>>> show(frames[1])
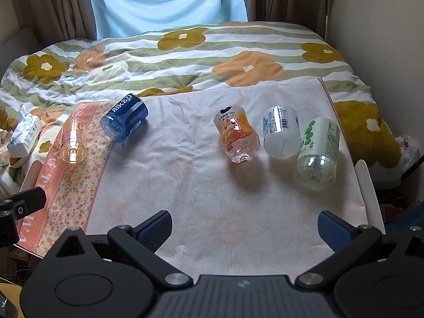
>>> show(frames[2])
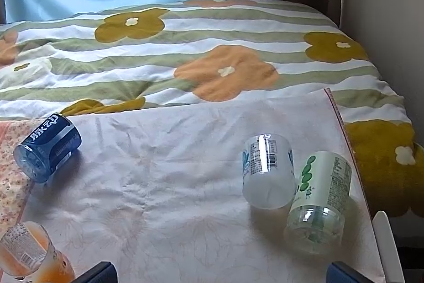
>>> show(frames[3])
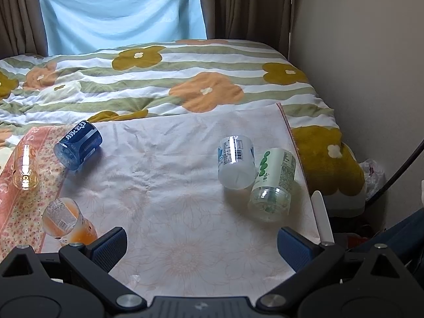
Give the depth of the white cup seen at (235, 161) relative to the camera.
Approximately 36.7 cm

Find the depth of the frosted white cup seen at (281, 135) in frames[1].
Approximately 34.4 cm

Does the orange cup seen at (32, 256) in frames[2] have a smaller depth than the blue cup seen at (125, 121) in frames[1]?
Yes

